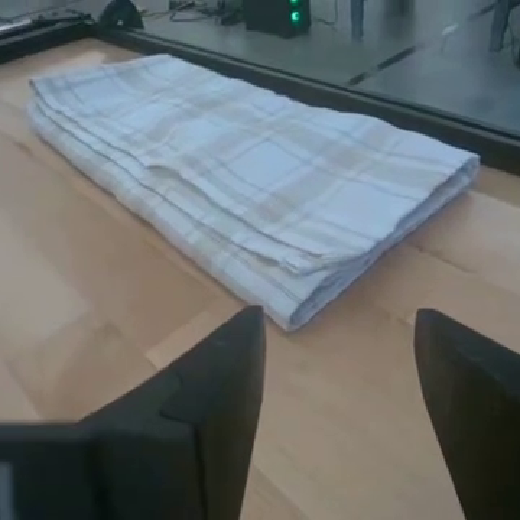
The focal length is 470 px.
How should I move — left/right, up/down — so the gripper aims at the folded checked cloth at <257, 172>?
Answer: 0.035 meters left, then 0.003 meters up
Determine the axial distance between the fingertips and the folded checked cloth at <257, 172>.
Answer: 0.196 meters
